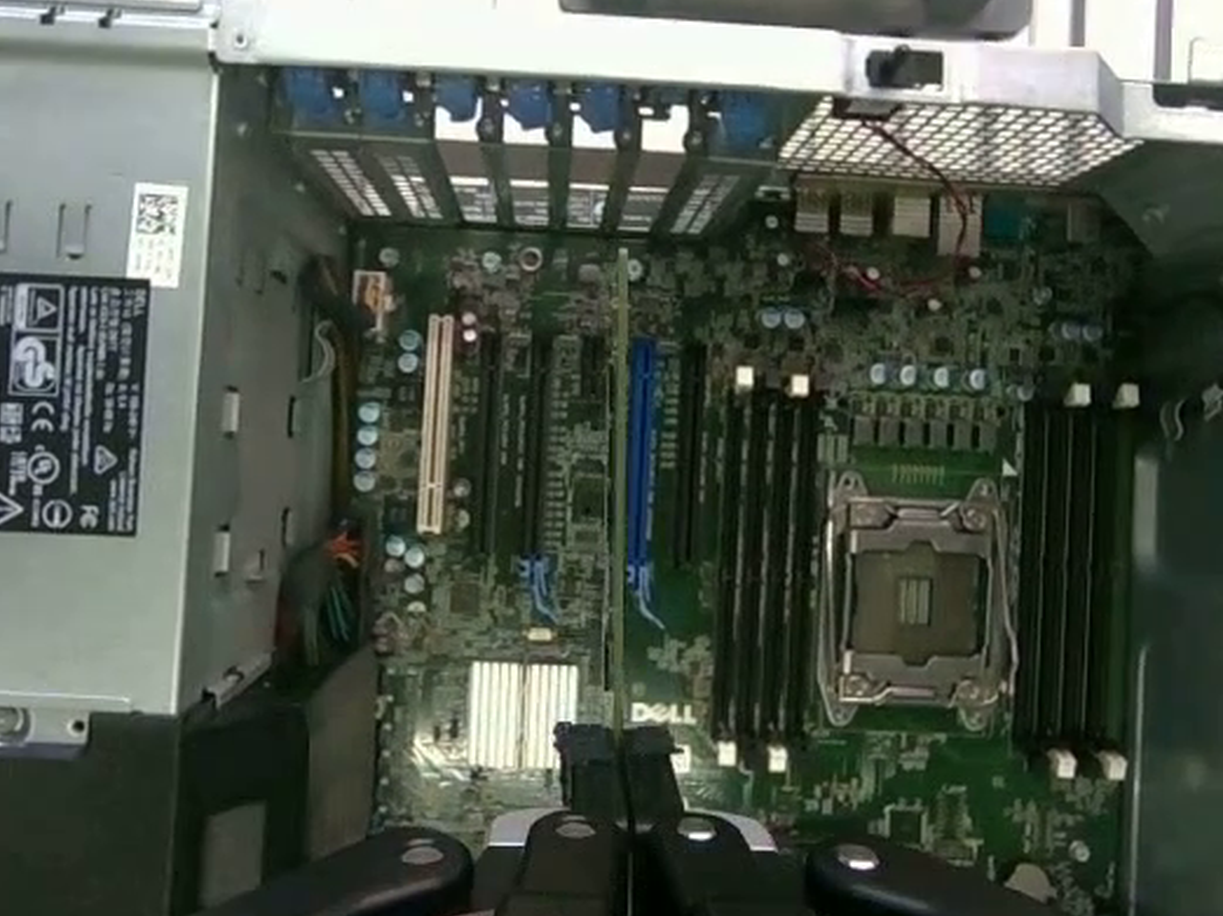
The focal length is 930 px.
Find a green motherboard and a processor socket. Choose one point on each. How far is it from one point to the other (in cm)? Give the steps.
Green motherboard: pixel (809, 486), depth ≈ 37.5 cm
Processor socket: pixel (912, 568), depth ≈ 37.5 cm
Gap across the image ≈ 5.4 cm
Depth gap = 37.5 − 37.5 = 0.0 cm
Total distance = √(gap across the image² + depth gap²) = √(5.4² + 0.0²) = 5.4 cm
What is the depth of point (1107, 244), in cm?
38.6
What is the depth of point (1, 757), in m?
0.224
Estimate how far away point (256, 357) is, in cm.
27.5
